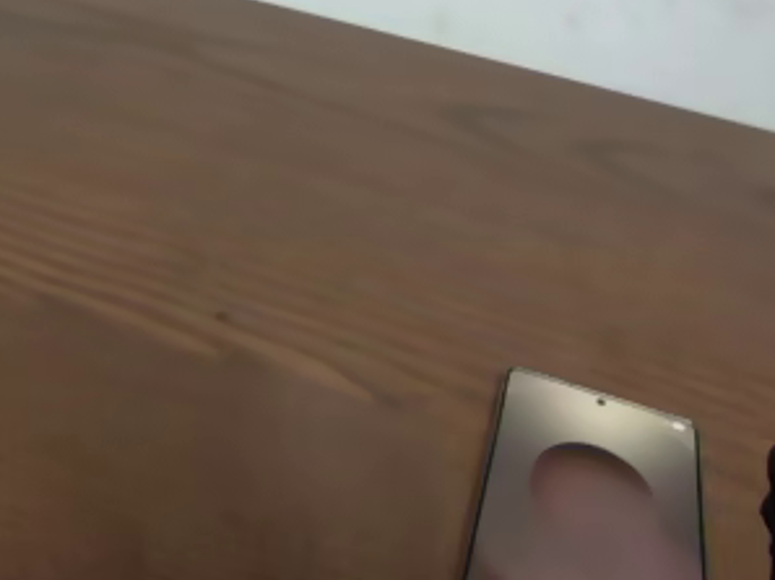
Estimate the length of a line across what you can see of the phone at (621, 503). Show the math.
Real span: about 8.0 cm
Edges: (479, 503), (700, 503)
Span in the image = 700 - 479 = 221 px
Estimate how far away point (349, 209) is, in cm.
42.1
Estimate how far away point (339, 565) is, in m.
0.261
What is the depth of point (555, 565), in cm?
27.5
